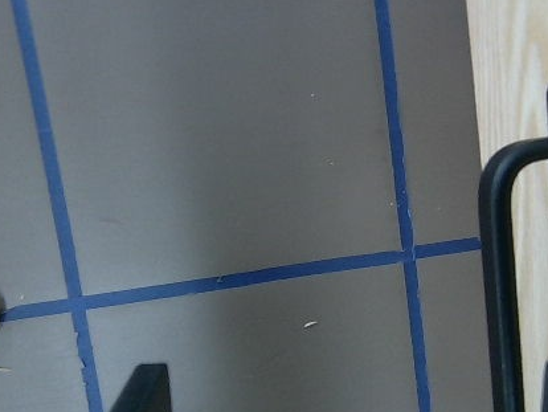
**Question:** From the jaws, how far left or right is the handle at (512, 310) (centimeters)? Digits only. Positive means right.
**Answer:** +5.1

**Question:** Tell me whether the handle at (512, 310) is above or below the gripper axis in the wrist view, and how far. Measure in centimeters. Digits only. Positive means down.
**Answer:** -0.5

